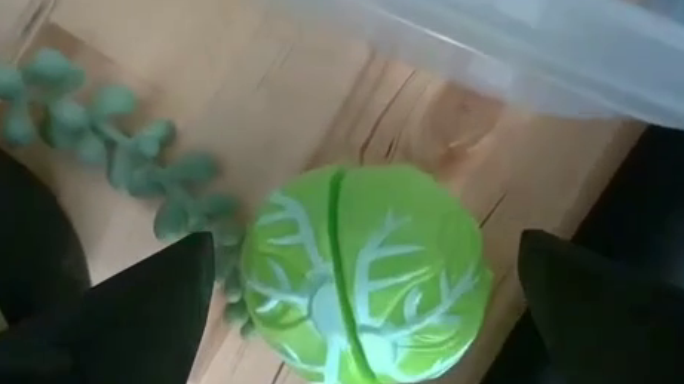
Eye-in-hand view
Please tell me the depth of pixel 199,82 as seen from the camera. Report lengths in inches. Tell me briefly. Roughly 5.0 inches.
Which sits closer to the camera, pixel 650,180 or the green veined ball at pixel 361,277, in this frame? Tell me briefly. I'd say the green veined ball at pixel 361,277.
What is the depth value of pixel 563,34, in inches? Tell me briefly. 4.9 inches from the camera.
